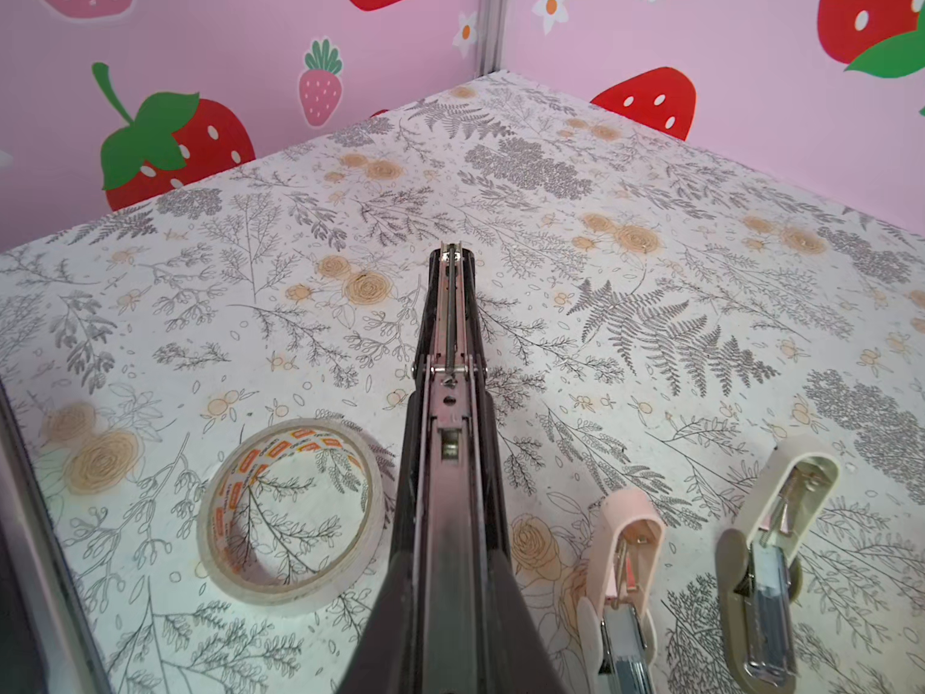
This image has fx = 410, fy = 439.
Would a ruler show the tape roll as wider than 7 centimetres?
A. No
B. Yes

B

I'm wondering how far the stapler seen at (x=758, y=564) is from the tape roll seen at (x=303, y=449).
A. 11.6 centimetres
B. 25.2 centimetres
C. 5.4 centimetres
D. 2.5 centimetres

B

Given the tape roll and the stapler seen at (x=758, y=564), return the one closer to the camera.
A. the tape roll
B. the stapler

B

